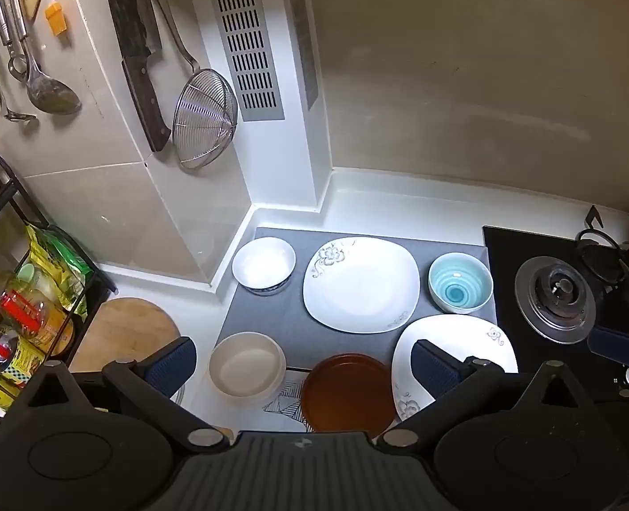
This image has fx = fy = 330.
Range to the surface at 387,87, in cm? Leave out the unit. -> 60.5
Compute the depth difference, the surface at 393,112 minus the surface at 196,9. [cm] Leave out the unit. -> 23.5
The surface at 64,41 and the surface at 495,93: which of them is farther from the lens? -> surface at 495,93
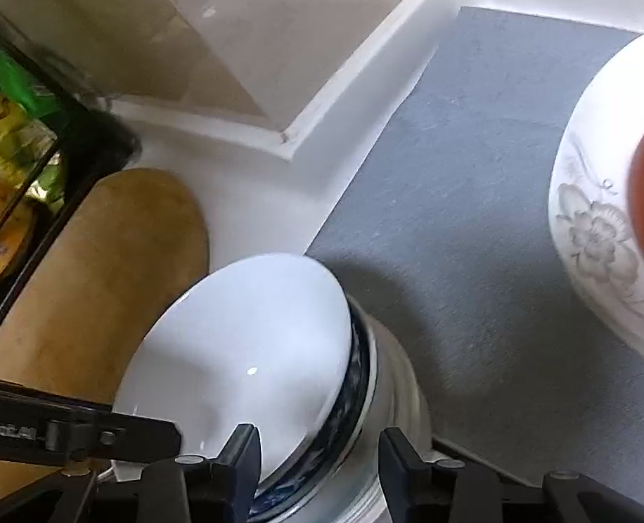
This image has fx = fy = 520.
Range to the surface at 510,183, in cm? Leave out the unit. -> 28.7
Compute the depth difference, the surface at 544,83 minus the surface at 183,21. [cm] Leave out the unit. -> 4.7
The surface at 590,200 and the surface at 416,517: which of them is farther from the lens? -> surface at 590,200
